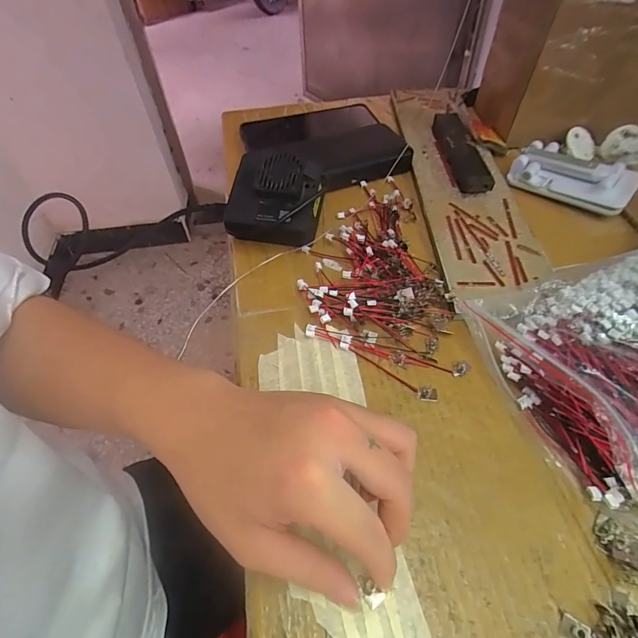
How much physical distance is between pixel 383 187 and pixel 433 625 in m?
0.371

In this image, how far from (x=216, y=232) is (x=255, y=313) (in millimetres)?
1345

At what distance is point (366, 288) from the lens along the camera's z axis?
0.320 meters

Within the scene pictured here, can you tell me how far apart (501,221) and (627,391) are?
0.190 meters

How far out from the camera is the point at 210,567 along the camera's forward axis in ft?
2.100

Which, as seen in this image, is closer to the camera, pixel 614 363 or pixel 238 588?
pixel 614 363

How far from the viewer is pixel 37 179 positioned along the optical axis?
135.7 cm

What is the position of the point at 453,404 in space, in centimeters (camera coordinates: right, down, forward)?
(9.0, 5.7, 26.9)

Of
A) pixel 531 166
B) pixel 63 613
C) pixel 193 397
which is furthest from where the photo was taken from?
pixel 531 166

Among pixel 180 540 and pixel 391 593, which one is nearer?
pixel 391 593

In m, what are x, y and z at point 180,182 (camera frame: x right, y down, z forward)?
(-0.517, -0.509, 1.494)

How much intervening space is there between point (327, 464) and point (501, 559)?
0.117m

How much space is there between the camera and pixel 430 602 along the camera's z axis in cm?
20.1

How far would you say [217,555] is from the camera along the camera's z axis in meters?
0.647

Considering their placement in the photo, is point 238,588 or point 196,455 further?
point 238,588

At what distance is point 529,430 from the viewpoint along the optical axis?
0.256 meters

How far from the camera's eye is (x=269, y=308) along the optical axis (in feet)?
1.078

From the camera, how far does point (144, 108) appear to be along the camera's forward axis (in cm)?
127.2

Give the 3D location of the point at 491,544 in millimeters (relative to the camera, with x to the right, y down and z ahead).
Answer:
(93, 122, 216)

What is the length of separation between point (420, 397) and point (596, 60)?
0.386 metres

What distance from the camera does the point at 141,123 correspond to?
1.294 m

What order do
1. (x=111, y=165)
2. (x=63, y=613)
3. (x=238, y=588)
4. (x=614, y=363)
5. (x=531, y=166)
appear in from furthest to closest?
1. (x=111, y=165)
2. (x=238, y=588)
3. (x=531, y=166)
4. (x=63, y=613)
5. (x=614, y=363)

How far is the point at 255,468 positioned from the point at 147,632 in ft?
0.786
